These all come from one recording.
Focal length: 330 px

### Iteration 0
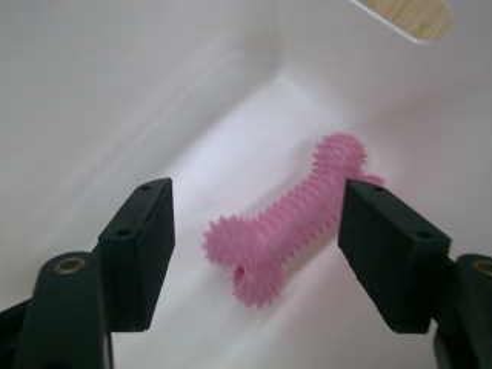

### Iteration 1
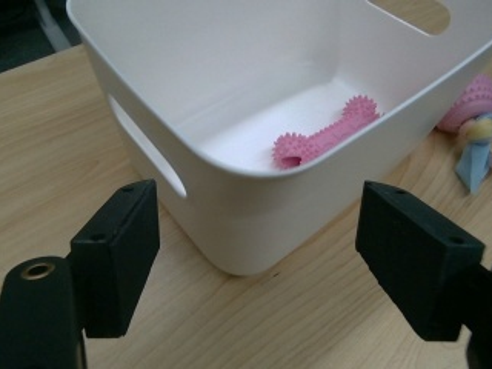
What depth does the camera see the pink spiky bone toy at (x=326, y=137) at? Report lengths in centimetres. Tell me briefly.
About 28.8 cm.
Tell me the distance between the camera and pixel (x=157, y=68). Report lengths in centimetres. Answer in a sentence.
The depth is 26.7 cm.
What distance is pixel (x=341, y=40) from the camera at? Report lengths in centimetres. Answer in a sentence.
It's about 35.0 cm away.
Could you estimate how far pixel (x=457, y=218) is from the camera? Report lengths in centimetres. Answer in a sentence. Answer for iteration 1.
It's roughly 29.7 cm from the lens.
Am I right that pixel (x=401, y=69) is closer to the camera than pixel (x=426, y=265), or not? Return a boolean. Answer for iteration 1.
false
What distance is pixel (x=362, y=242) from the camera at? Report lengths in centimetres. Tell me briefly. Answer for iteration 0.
Close to 9.3 cm.
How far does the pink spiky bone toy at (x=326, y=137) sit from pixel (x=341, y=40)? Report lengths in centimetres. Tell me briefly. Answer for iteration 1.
Best guess: 12.9 cm.
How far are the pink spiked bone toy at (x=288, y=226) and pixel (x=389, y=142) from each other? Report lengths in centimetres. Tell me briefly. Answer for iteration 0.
roughly 9.2 cm
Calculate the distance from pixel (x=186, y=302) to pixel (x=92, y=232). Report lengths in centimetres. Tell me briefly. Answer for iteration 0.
7.9 cm or so.
